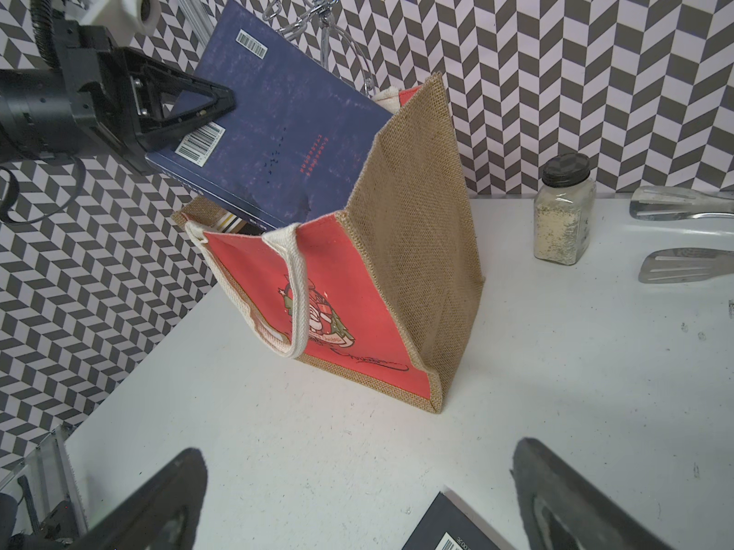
With scissors working down from the picture's top, which of the black book near (447, 530) or the navy book near (275, 161) do they reach first?
A) the black book
B) the navy book
B

If a vertical line through the gripper splits the frame and I delete the piece holding the navy book near (275, 161), is it the left or right piece that gets deleted?
A) left
B) right
A

Reading the photo row by row from the bottom, which of the navy book near (275, 161) or the black book near (447, 530) would you reach first?
A) the navy book
B) the black book
B

If this image were spun half a turn, would the gripper appear left of the black book near (447, 530)?
A) no
B) yes
A

From the viewpoint of someone looking back toward the camera, is the black book near (447, 530) right of the navy book near (275, 161)?
A) yes
B) no
B

